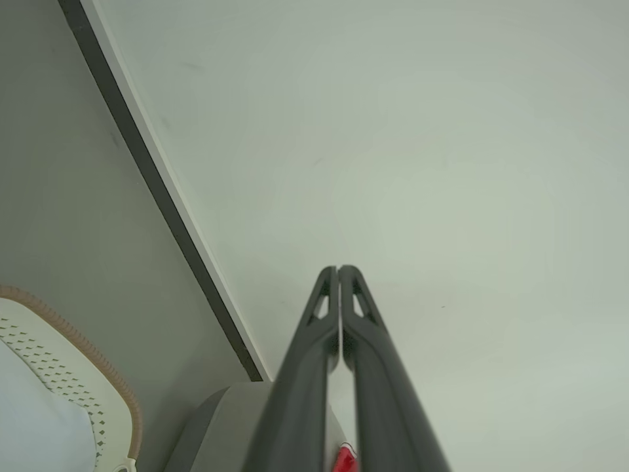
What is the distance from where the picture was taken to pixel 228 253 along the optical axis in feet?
2.513

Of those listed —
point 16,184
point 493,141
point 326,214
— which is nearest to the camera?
point 16,184

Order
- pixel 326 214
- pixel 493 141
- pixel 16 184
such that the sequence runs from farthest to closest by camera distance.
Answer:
pixel 326 214 > pixel 493 141 > pixel 16 184

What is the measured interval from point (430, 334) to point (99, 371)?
70.2cm

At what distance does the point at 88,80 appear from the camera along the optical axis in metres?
0.598

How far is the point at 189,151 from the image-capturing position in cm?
65.5

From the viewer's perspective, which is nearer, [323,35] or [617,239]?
[323,35]

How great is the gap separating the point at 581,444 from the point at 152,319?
1.346 metres

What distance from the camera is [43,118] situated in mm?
514

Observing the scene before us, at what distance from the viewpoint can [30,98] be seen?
1.634 feet

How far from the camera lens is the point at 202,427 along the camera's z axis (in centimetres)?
64.0

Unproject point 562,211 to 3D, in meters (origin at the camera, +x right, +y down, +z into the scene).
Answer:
(0.486, -0.049, 0.590)

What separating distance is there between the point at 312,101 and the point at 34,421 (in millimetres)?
607

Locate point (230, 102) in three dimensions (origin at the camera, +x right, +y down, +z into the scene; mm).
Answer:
(-150, -242, 595)

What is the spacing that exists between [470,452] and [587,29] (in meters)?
1.223

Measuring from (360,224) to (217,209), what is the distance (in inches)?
12.33

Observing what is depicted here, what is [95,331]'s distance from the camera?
1.780 feet

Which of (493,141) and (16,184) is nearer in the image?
(16,184)

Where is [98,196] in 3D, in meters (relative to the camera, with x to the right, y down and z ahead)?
(-0.388, -0.071, 0.591)

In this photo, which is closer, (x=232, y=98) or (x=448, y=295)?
(x=232, y=98)

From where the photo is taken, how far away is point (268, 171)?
64.9 centimetres

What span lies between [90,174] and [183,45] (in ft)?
0.915

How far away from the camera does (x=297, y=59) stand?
0.544m
